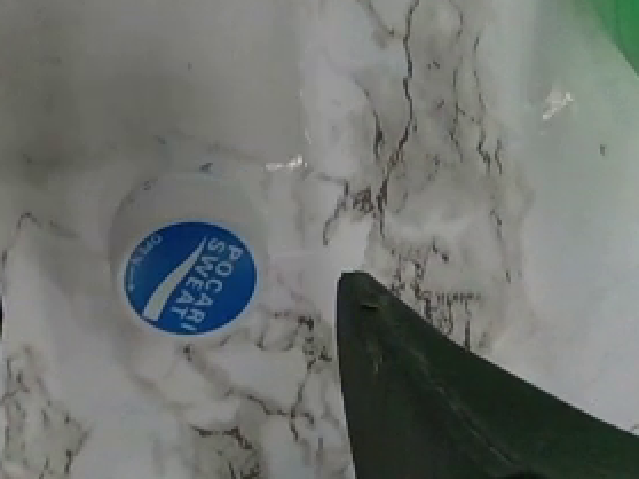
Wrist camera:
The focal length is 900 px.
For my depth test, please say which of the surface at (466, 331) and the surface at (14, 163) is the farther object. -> surface at (466, 331)
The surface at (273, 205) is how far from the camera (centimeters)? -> 18
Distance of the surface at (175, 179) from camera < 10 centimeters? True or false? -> false
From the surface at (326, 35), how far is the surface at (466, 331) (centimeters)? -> 8
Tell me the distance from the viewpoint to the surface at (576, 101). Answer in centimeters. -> 18
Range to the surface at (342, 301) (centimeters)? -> 14
